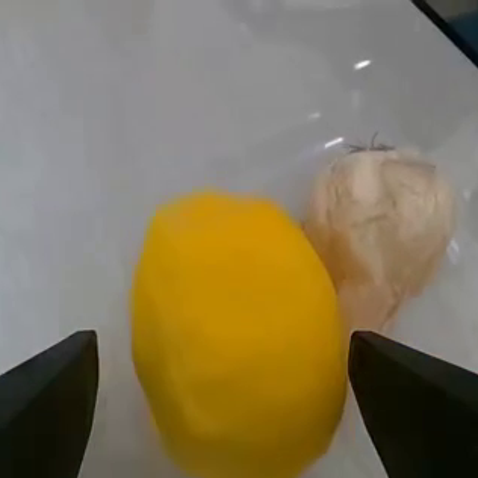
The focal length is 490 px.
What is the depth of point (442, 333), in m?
0.140
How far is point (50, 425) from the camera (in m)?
0.078
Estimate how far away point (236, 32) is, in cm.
18.5
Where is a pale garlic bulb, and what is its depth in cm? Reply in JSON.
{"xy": [381, 233], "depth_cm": 10.9}
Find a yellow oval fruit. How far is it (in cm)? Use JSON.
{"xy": [242, 356], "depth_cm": 8.5}
